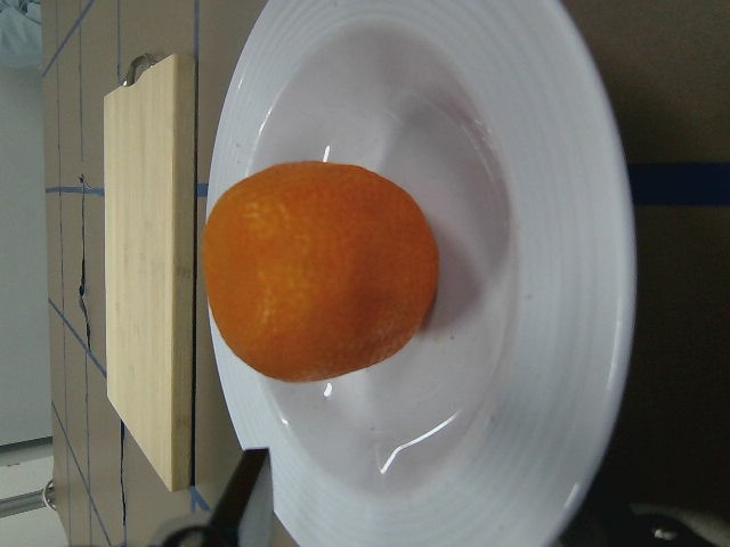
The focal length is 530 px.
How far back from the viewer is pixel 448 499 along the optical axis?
0.491ft

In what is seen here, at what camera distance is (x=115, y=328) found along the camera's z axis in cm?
54.6

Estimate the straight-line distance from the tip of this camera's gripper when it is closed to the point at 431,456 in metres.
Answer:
0.010

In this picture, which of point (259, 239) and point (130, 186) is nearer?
point (259, 239)

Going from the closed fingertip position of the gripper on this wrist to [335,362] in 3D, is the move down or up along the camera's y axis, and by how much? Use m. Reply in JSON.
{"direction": "up", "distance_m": 0.031}

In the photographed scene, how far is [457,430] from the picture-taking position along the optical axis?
0.521 feet

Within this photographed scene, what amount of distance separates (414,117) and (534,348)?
0.092m

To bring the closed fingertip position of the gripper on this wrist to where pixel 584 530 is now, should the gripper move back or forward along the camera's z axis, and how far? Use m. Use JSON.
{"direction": "back", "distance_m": 0.038}

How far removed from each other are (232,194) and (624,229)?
108 millimetres

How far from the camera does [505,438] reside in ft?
0.422

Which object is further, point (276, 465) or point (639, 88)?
point (276, 465)

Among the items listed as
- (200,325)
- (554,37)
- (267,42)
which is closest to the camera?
(554,37)

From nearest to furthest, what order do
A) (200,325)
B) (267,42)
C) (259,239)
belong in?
1. (259,239)
2. (267,42)
3. (200,325)

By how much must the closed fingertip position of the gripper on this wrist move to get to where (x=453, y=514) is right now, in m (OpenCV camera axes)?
(0.012, 0.009, -0.014)

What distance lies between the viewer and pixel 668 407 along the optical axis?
126mm

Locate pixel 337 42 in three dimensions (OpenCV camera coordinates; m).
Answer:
(-0.011, -0.081, 0.186)

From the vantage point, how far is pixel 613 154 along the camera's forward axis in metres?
0.099

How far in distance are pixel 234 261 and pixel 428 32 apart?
8.3 centimetres

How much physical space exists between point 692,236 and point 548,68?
0.051m

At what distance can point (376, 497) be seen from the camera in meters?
0.181

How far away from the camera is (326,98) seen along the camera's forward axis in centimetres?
20.5

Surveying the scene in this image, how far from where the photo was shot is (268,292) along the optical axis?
0.142 m

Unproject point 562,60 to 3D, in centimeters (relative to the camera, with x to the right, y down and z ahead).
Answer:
(4.0, -4.3, 10.8)

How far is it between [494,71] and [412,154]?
0.199 feet

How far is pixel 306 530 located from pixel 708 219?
0.174 metres

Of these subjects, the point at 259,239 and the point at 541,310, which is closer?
the point at 541,310

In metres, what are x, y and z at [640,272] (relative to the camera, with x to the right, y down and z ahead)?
(0.067, 0.000, 0.130)
